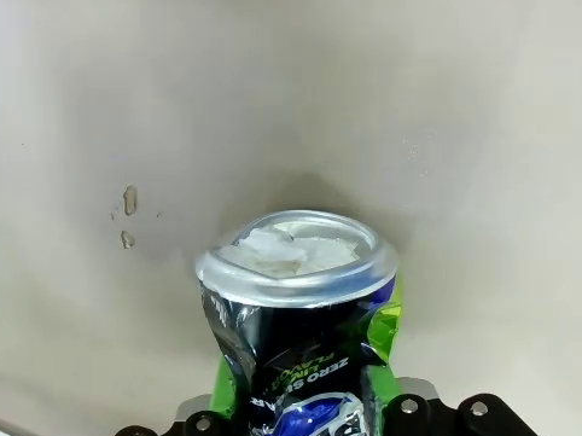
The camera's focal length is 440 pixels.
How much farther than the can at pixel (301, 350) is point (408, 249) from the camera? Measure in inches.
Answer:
About 1.5 in.
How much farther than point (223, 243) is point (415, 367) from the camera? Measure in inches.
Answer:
About 1.8 in.
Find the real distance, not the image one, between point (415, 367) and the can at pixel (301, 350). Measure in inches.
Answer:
About 3.1 in.
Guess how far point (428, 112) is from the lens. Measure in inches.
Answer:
About 5.2 in.
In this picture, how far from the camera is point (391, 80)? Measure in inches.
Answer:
About 5.1 in.
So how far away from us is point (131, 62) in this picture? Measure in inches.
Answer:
About 4.9 in.
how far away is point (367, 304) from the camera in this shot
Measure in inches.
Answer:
About 4.5 in.
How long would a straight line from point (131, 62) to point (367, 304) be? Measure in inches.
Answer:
About 4.0 in.
